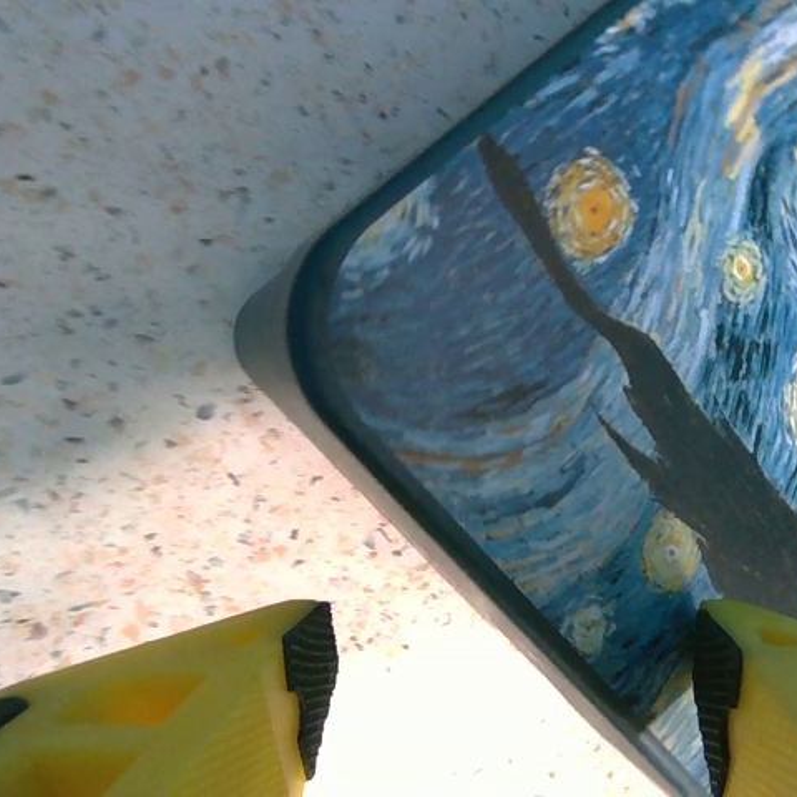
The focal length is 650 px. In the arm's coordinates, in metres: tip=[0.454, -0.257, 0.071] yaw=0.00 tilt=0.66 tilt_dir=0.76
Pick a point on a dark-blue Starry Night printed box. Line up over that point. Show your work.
Dark-blue Starry Night printed box: at (671, 341)
Where the gripper would land: (505, 635)
Gap right in the picture ≈ 0.017 m
Gap up in the picture ≈ 0.042 m
Picture right, in the arm's axes = (cos(yaw), sin(yaw)) = (cos(0.00), sin(0.00)) = (1.000, 0.000)
Picture up, in the arm's axes = (-sin(yaw), cos(yaw)) = (0.000, 1.000)
Move = gap right · picture right + gap up · picture up = 0.017 · (1.000, 0.000) + 0.042 · (0.000, 1.000) = (0.017, 0.042) m
Target = tip + move = (0.454, -0.257) + (0.017, 0.042) = (0.471, -0.215) m
Distance to move = √(0.017² + 0.042²) = 0.045 m
Lined up before moving (within 0.02 m)? 0.045 ≥ 0.02, so no
